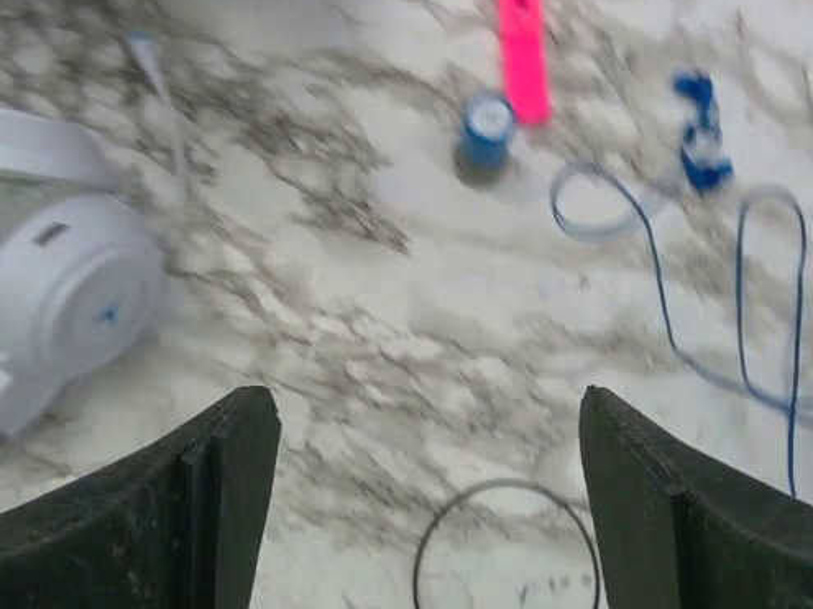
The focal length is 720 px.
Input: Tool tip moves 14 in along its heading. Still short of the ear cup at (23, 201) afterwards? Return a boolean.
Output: False
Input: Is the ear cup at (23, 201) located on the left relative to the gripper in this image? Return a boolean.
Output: True
